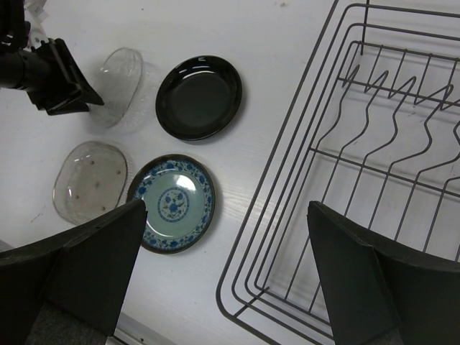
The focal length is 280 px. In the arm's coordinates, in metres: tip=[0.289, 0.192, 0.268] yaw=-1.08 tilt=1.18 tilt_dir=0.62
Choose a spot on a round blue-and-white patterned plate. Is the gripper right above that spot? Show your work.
Round blue-and-white patterned plate: pixel (175, 186)
Going straight down, the gripper lands at: (288, 236)
Error right in the image ≈ -0.170 m
Error up in the image ≈ 0.077 m
Image right, in the arm's axes = (cos(yaw), sin(yaw)) = (cos(-1.08), sin(-1.08)) = (0.471, -0.882)
Image up, in the arm's axes = (-sin(yaw), cos(yaw)) = (0.882, 0.471)
Move = error right · image right + error up · image up = -0.170 · (0.471, -0.882) + 0.077 · (0.882, 0.471) = (-0.012, 0.186) m
Target = tip + move = (0.289, 0.192) + (-0.012, 0.186) = (0.277, 0.378) m
Distance to move = √((-0.012)² + 0.186²) = 0.186 m
Lined up (within 0.02 m)? 0.186 ≥ 0.02, so no
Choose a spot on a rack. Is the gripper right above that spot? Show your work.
Rack: pixel (366, 145)
Going straight down, the gripper lands at: (288, 236)
Error right in the image ≈ 0.109 m
Error up in the image ≈ 0.115 m
Image right, in the arm's axes = (cos(yaw), sin(yaw)) = (cos(-1.08), sin(-1.08)) = (0.471, -0.882)
Image up, in the arm's axes = (-sin(yaw), cos(yaw)) = (0.882, 0.471)
Move = error right · image right + error up · image up = 0.109 · (0.471, -0.882) + 0.115 · (0.882, 0.471) = (0.153, -0.042) m
Target = tip + move = (0.289, 0.192) + (0.153, -0.042) = (0.442, 0.150) m
Distance to move = √(0.153² + (-0.042)²) = 0.159 m
Lined up (within 0.02 m)? 0.159 ≥ 0.02, so no
